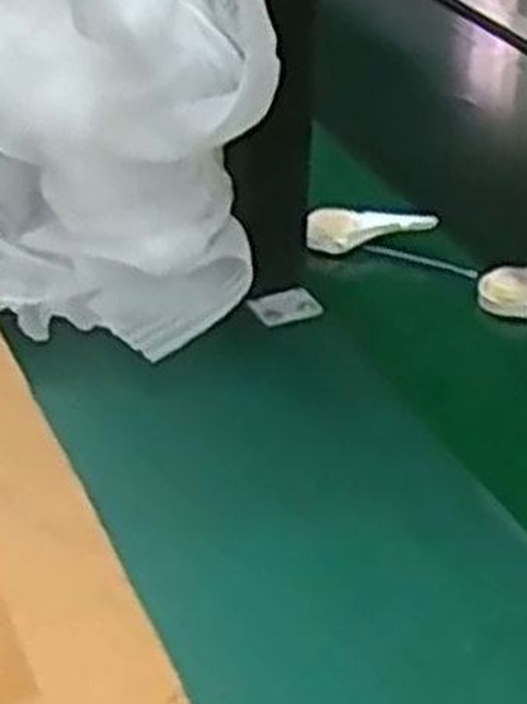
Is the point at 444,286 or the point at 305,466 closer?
the point at 305,466

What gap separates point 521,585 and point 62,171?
0.35 metres

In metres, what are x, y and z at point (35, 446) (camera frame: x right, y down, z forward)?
(-0.110, 0.045, 0.586)

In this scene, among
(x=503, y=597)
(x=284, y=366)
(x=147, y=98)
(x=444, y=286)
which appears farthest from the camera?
(x=444, y=286)

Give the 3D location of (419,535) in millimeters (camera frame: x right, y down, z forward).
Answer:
(79, 93, 612)

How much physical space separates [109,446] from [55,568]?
0.431 feet

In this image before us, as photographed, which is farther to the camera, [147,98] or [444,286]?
[444,286]

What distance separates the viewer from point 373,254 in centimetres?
85.1

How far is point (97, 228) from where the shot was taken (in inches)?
28.38

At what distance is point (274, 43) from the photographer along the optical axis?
62.4 centimetres

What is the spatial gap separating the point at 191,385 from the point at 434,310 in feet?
0.61

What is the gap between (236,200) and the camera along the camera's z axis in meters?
0.73

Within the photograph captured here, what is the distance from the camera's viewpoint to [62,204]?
2.343 ft

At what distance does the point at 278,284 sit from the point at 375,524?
208 mm

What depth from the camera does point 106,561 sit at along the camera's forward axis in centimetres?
53.0

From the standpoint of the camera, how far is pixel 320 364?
717mm

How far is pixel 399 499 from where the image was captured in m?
0.63

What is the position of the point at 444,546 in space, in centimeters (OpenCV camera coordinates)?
(9.2, 9.8, 60.6)

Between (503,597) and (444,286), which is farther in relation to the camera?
(444,286)

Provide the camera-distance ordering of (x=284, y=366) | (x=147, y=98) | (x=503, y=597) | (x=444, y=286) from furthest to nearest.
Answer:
(x=444, y=286) > (x=284, y=366) > (x=147, y=98) > (x=503, y=597)

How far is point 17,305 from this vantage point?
69.9cm

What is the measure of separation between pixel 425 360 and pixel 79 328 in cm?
20.8

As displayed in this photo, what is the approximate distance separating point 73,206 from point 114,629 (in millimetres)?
299
